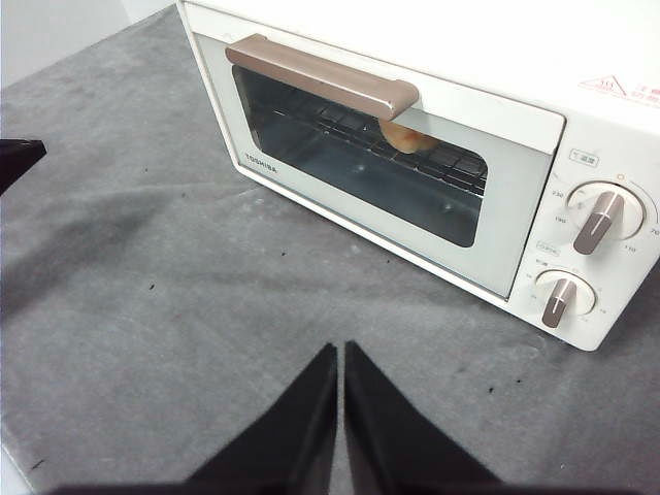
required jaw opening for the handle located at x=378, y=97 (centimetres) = 2
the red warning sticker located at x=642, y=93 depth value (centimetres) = 21
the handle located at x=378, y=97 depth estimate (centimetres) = 25
